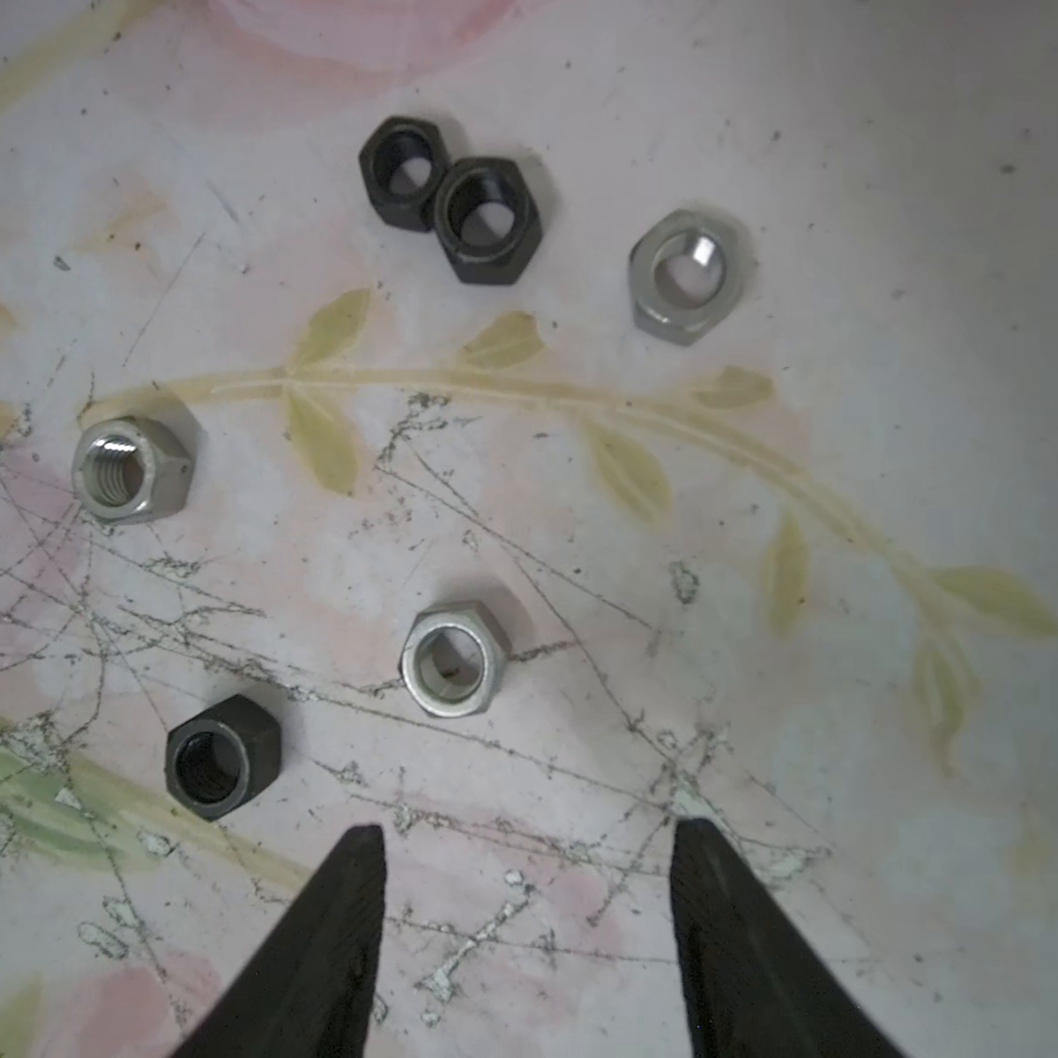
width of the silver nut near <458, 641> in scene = 2.3 centimetres
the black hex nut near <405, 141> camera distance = 14.6 centimetres
